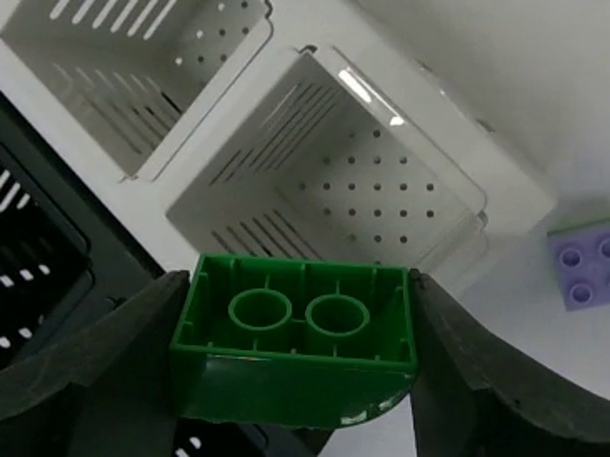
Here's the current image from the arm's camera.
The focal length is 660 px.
Would shifting the green brick located at column 282, row 342 to the right, in the camera's view, reduce its clearance from the light purple lego located at column 594, row 264?
Yes.
If this image were mirrored top-to-bottom, would the light purple lego located at column 594, row 264 then be to the right or left of the green brick located at column 282, row 342?
Right.
Switching sharp focus from the light purple lego located at column 594, row 264 to the green brick located at column 282, row 342, should the focus distance move farther or nearer?
Nearer.
